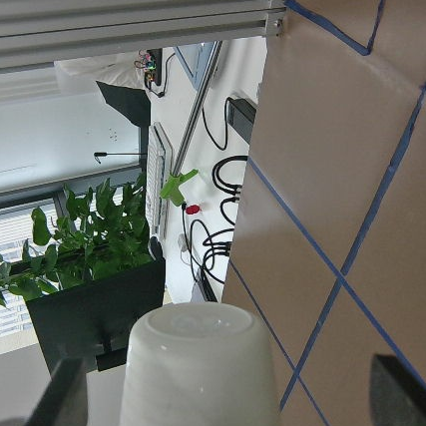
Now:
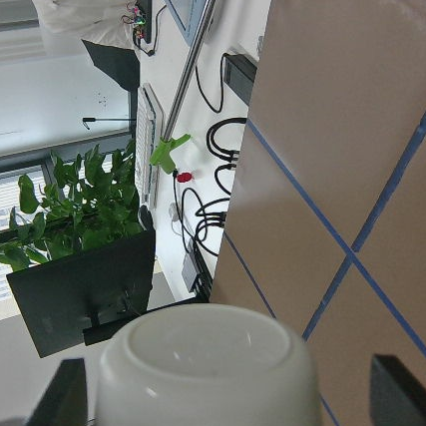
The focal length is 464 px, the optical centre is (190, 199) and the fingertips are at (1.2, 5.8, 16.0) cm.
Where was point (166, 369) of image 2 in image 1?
[174, 334]
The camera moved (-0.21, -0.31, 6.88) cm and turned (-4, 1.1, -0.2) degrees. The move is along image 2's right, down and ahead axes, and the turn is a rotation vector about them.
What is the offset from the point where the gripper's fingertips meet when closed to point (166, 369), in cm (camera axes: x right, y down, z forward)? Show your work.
Match in image 1: (174, 334)
Lens distortion: small
With the camera's turn undone = (174, 334) rotated by (4, -1.1, 0.2) degrees = (165, 300)
Parallax in y = 300 - 369 = -69 px
Pixels from centre = 300 - 199 = 101 px
Depth = (focal length * move down - pixels from centre * move ahead) / parallax = (464 * (-0.31) - 101 * 6.88) / (-69) = (-143.84 - 694.88) / (-69) = -838.72 / (-69) = 12.2 cm
Right of the camera = (x - centre x) * depth / focal length = (166 - 190) * 12.2 / 464 = -0.6 cm
Down from the camera = (y - centre y) * depth / focal length = (369 - 199) * 12.2 / 464 = 4.5 cm
From the fingertips = (right, down, depth) - fingertips = (-0.6, 4.5, 12.2) - (1.2, 5.8, 16.0) = (-1.8, -1.3, -3.8) cm
Between the fingers? maybe
